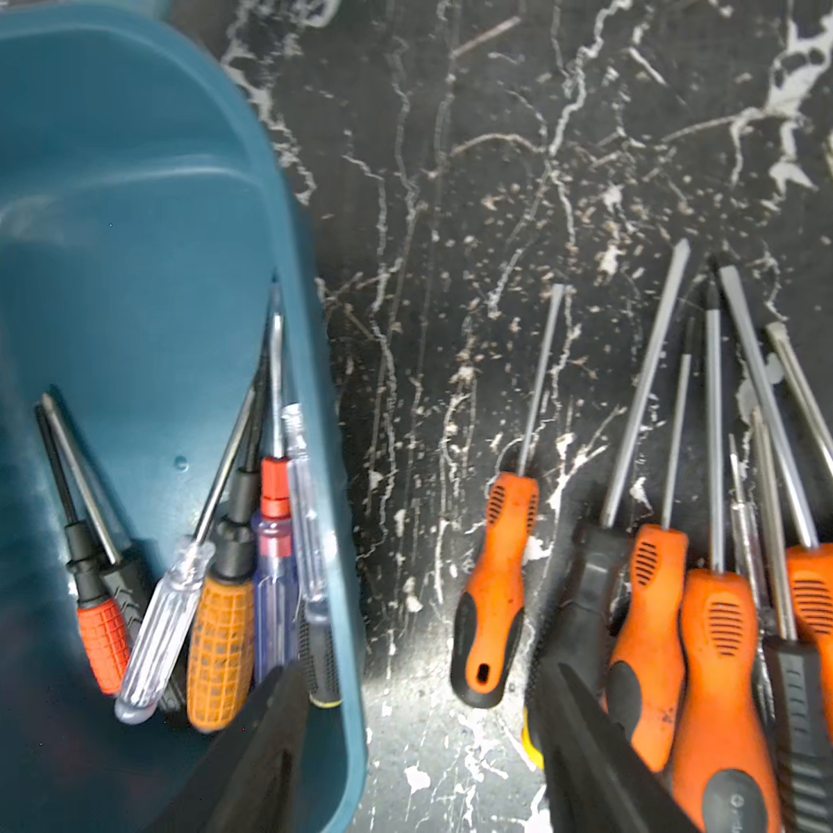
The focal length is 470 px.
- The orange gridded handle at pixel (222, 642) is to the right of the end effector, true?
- No.
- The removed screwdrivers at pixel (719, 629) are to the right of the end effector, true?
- Yes.
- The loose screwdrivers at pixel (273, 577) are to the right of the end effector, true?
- No.
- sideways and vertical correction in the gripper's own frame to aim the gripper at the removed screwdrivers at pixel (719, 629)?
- 97 mm right, 38 mm down.
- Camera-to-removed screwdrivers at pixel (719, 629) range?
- Approx. 155 mm.
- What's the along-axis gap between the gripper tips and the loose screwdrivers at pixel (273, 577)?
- Approx. 76 mm.
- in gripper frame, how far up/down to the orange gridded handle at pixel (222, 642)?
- 70 mm down.
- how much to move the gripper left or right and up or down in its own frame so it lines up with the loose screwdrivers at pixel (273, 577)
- 60 mm left, 46 mm down.
